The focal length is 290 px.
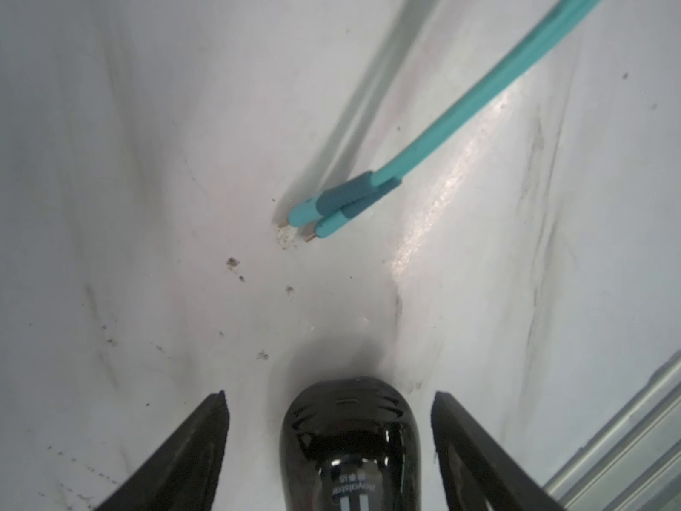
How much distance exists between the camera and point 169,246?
102 mm

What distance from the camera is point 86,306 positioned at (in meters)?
0.106

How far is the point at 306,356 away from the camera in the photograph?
122 mm

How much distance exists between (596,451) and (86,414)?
0.812 ft

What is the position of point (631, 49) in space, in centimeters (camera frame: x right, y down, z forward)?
(9.5, -6.3, 9.5)

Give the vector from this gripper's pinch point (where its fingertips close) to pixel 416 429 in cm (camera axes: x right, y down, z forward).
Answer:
(3.2, 1.5, 1.8)

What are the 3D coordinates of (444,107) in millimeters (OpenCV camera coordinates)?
(35, -46, 96)

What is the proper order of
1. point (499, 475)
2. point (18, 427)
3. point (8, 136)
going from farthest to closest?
point (18, 427)
point (8, 136)
point (499, 475)

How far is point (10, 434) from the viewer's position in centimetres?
12.2

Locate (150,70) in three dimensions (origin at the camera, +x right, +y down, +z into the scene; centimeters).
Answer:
(-5.8, -5.3, 8.4)

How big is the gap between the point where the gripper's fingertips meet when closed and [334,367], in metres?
0.029

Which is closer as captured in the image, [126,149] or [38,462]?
[126,149]

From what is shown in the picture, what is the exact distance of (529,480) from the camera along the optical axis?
0.064 m

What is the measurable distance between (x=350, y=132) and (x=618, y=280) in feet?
0.410

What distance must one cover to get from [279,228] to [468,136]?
72 millimetres

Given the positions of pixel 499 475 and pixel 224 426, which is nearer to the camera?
pixel 499 475

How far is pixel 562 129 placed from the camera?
0.332ft

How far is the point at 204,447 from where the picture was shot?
80 millimetres

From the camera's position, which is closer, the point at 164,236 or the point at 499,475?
the point at 499,475

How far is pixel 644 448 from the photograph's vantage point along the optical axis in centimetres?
15.8

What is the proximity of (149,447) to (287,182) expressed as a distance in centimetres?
13.1

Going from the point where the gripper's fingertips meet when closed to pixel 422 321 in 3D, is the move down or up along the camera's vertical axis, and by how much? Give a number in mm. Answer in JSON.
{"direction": "up", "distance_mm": 23}

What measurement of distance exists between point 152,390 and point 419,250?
12.4 centimetres

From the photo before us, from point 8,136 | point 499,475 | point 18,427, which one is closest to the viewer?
point 499,475

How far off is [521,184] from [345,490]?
0.395 feet

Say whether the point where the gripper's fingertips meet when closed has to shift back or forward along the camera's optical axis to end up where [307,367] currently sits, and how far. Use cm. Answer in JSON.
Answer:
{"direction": "forward", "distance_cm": 2.7}

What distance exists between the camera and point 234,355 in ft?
0.390
